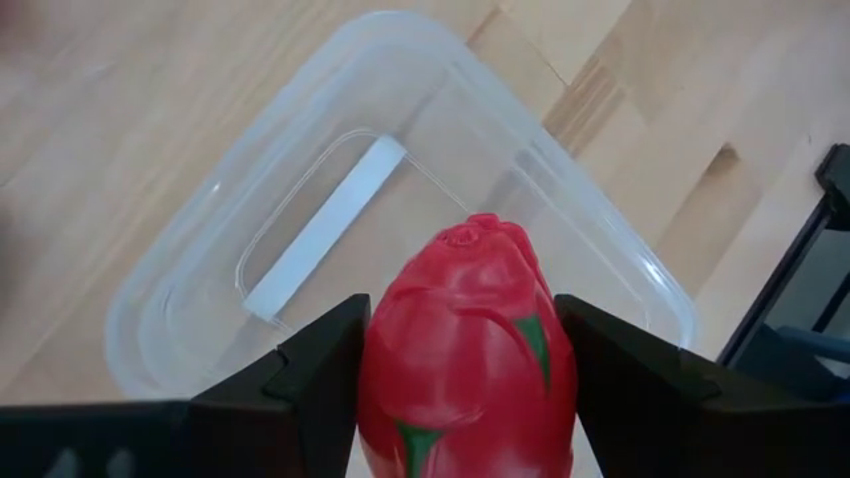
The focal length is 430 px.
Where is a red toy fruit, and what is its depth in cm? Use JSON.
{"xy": [468, 402], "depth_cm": 7.4}
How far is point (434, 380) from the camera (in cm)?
7.5
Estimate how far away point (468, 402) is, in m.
0.074
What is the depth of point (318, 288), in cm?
16.4
